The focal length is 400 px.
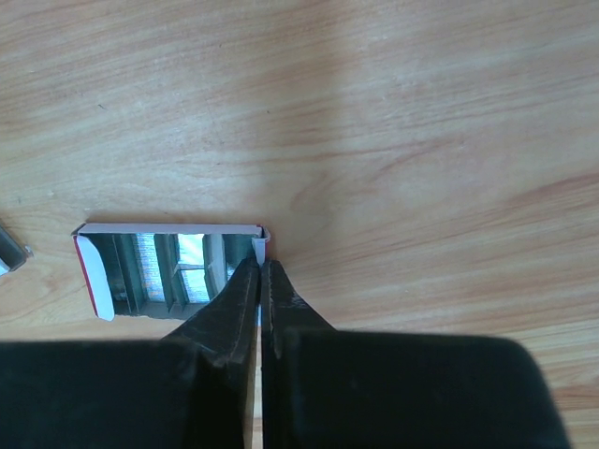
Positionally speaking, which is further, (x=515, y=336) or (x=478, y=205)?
(x=515, y=336)

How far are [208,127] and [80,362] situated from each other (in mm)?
105

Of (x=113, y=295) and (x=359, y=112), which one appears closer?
(x=359, y=112)

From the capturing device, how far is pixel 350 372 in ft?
0.11

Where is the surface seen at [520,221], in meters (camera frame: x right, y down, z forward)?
(0.073, -0.001, 0.141)

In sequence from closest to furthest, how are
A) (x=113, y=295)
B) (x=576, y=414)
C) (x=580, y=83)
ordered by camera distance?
(x=580, y=83) → (x=113, y=295) → (x=576, y=414)

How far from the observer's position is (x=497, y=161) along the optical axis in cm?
13.2

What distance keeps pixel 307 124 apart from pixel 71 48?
76 millimetres

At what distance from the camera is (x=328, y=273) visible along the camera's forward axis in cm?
15.2

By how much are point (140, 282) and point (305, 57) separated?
0.10 metres

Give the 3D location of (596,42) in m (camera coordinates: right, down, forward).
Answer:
(0.080, -0.049, 0.116)

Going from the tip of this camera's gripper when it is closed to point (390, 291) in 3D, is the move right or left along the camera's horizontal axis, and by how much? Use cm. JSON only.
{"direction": "right", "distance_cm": 5.5}

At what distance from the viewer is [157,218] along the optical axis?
0.468 ft

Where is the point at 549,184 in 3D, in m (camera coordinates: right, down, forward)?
(0.079, -0.013, 0.135)

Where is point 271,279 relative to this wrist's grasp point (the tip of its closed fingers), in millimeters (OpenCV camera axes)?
(13, -1, -30)

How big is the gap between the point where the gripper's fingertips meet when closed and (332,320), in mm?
43

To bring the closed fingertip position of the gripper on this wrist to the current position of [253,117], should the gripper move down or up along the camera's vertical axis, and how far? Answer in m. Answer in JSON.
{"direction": "up", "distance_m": 0.051}

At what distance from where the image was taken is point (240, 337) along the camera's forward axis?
0.256 ft

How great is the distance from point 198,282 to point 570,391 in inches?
6.28

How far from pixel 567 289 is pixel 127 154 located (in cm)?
16.3

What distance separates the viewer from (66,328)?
0.553ft

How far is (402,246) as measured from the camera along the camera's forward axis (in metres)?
0.15

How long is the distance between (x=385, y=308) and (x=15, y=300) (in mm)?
156

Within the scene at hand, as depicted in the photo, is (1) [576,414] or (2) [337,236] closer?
(2) [337,236]

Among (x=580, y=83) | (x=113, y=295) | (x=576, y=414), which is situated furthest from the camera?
(x=576, y=414)

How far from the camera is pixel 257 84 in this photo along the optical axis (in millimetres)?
121

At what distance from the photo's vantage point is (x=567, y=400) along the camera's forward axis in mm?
180
